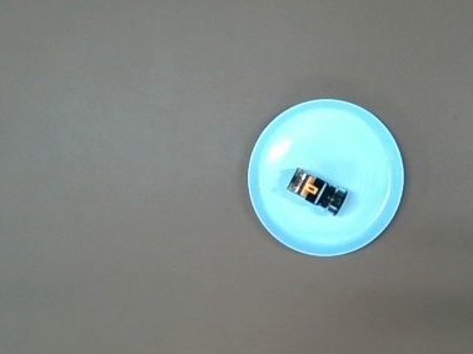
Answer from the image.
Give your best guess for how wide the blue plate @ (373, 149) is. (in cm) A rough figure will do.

19 centimetres

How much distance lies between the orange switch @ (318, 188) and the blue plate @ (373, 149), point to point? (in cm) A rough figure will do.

9 centimetres

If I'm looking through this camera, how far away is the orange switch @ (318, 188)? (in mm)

562 millimetres

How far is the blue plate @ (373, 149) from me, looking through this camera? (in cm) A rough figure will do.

58 centimetres

